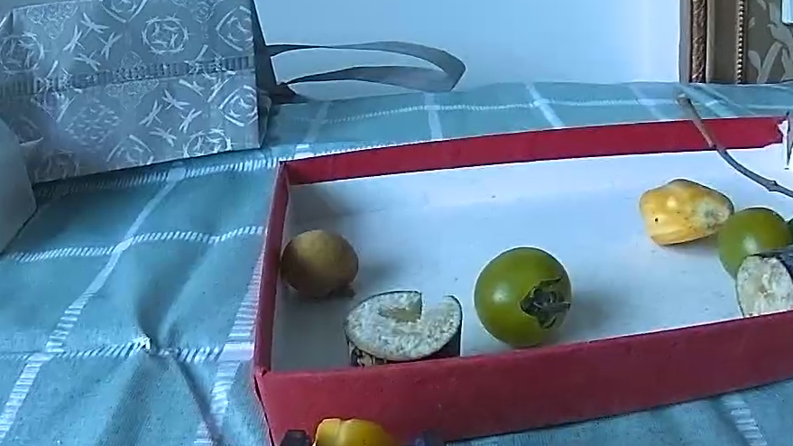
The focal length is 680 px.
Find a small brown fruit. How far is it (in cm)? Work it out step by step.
Location: (318, 263)
Endpoints: (318, 229), (318, 300)
Span in pixels = 300 - 229 = 71 px
True span ≈ 2.8 cm
Distance = focal length × true span / span in pixels = 680 × 2.8 / 71 = 26.8 cm
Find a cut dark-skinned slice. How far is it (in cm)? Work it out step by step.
Location: (401, 324)
Endpoints: (346, 331), (461, 320)
Span in pixels = √((461 - 346)² + (331 - 320)²) = 116 px
True span ≈ 3.4 cm
Distance = focal length × true span / span in pixels = 680 × 3.4 / 116 = 19.9 cm
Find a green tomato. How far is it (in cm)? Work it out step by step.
Location: (520, 294)
Endpoints: (488, 331), (558, 261)
Span in pixels = √((558 - 488)² + (331 - 261)²) = 99 px
True span ≈ 3.4 cm
Distance = focal length × true span / span in pixels = 680 × 3.4 / 99 = 23.4 cm
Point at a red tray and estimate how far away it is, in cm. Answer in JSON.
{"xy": [550, 385], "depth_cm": 19.1}
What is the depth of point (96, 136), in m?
0.44
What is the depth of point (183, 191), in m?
0.42
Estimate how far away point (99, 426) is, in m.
0.22
